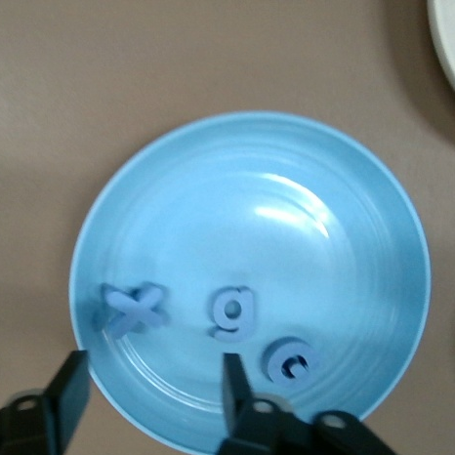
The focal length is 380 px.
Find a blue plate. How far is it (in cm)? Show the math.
Pixel: (255, 234)
Opposite edges: (72, 321), (423, 232)
Span in the image = √((423 − 72)² + (321 − 232)²) = 362 px
Actual span ≈ 19.4 cm
Depth = focal length × actual span / span in the image = 380 × 19.4 / 362 = 20.4 cm
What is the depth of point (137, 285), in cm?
22.3
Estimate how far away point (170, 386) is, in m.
0.229
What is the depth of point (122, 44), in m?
0.209
